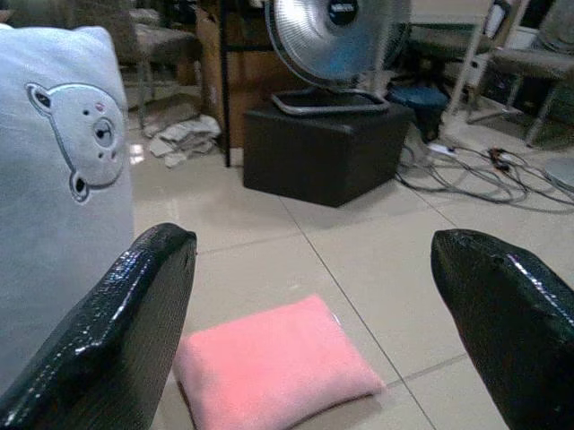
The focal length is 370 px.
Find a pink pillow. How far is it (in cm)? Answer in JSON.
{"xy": [273, 362], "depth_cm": 66.5}
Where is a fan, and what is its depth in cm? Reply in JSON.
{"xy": [336, 36], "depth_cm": 110.5}
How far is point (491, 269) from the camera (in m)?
0.076
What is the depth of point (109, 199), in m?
0.293
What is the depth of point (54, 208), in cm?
24.6
